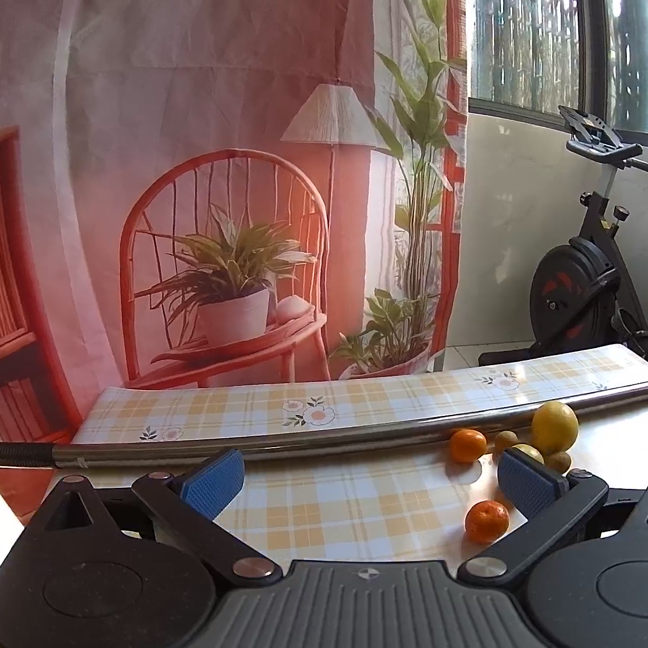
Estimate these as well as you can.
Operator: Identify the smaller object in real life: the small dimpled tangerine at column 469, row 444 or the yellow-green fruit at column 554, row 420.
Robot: the small dimpled tangerine
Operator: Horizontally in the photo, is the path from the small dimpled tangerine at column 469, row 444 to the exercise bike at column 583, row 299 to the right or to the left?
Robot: right
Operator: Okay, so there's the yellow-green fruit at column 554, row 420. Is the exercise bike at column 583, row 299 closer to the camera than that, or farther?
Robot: farther
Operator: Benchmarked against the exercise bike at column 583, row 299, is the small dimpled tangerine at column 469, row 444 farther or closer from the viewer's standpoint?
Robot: closer
